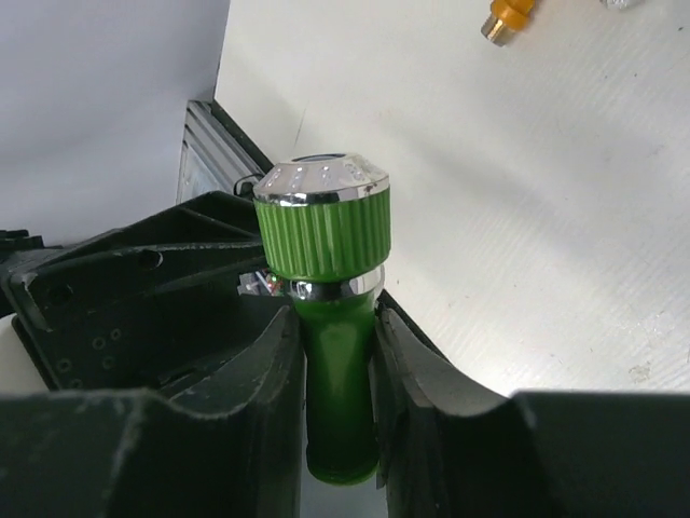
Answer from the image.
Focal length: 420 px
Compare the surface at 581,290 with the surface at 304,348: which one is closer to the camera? The surface at 304,348
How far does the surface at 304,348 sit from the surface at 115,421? 4 inches
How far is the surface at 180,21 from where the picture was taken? 24 inches
